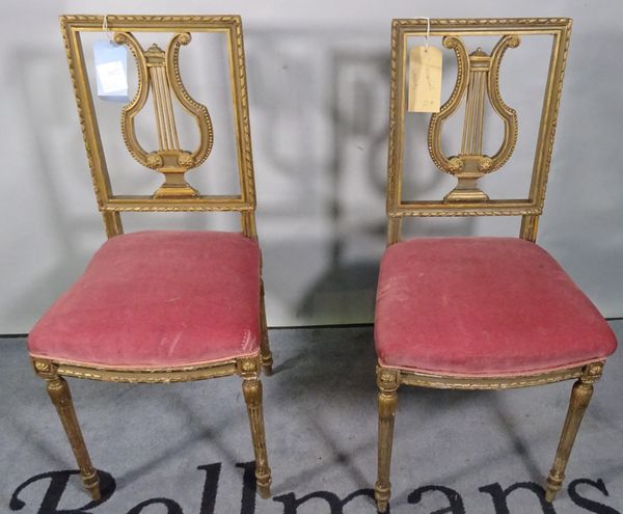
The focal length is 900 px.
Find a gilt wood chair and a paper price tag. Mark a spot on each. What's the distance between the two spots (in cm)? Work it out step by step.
Gilt wood chair: at (161, 269), depth ≈ 174.2 cm
Paper price tag: at (425, 79), depth ≈ 169.7 cm
Gap in the image plane ≈ 61.8 cm
Depth gap = 174.2 - 169.7 = 4.5 cm
Distance = √(gap in the image plane² + depth gap²) = √(61.8² + 4.5²) = 62.0 cm
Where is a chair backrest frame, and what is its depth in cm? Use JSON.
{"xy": [544, 136], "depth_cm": 178.5}
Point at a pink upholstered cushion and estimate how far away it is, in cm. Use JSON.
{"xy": [483, 308], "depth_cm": 163.5}
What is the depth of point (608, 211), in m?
2.159
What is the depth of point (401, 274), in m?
1.747
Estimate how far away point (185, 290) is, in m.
1.685
